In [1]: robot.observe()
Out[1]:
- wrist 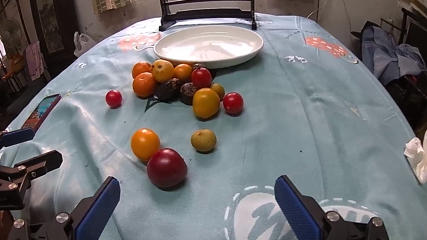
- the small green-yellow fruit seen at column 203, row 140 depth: 20 centimetres
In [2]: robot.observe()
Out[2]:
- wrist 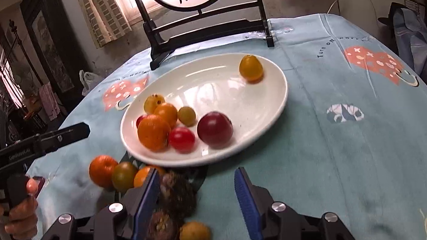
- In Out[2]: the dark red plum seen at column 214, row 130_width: 4 centimetres
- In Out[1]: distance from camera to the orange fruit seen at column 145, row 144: 20 centimetres
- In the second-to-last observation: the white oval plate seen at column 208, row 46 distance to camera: 44 centimetres
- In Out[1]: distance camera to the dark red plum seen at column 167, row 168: 16 centimetres
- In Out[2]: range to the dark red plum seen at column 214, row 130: 19 centimetres
